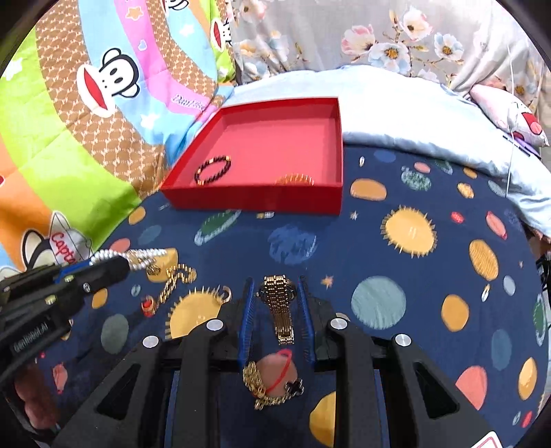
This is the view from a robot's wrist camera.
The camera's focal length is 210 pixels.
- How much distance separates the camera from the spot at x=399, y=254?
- 187mm
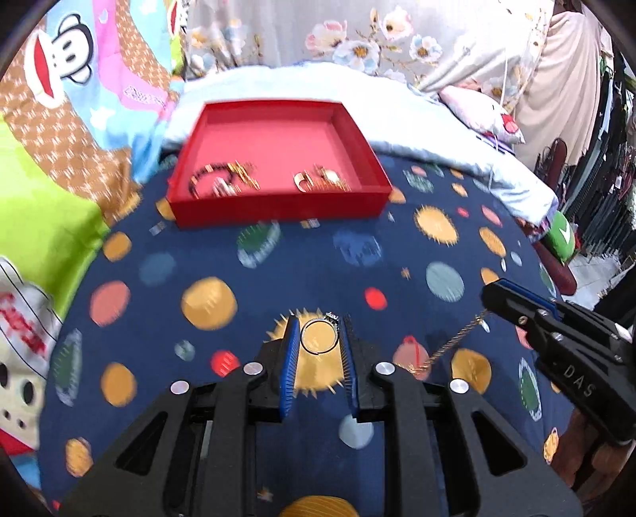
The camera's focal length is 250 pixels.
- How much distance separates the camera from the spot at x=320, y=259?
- 236mm
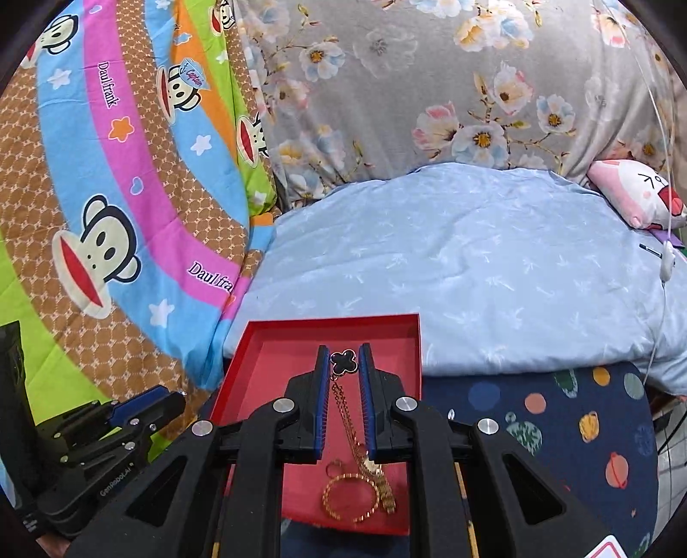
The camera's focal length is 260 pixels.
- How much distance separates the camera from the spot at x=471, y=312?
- 353mm
